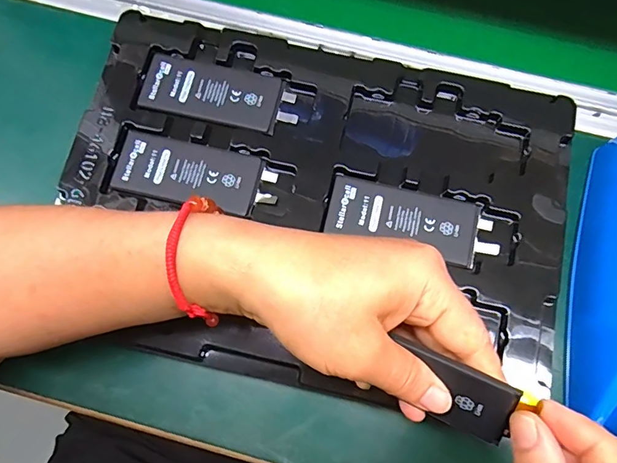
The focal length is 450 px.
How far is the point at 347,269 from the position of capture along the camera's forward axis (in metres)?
0.185

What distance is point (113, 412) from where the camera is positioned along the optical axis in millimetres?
311

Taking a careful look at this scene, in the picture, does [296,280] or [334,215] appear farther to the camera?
[334,215]

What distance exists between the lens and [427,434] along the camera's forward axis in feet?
1.006

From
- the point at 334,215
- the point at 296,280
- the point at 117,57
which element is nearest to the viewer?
the point at 296,280

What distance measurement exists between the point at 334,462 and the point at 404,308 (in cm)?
16.7

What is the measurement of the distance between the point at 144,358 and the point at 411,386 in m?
0.203

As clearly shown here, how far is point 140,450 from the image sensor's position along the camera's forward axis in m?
0.423

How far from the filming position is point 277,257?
0.188 m

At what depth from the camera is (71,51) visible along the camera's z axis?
0.393 meters

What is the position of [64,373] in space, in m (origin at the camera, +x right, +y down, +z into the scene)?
(-0.168, 0.098, 0.316)

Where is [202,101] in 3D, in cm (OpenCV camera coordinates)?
(-7.5, -9.1, 32.2)

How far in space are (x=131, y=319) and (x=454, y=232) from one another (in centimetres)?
20.0

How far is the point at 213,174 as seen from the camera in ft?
1.012

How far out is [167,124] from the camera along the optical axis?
320 millimetres

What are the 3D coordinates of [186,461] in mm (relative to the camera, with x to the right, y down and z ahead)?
(-118, 221, 438)

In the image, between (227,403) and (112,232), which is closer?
(112,232)

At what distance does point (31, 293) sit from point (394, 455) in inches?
9.49

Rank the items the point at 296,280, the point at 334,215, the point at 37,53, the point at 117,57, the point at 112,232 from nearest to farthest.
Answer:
the point at 296,280, the point at 112,232, the point at 334,215, the point at 117,57, the point at 37,53

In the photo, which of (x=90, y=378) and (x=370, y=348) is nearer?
(x=370, y=348)

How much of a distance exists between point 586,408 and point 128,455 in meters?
0.382

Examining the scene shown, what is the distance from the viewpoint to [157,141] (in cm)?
31.7

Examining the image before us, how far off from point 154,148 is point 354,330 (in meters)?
0.207
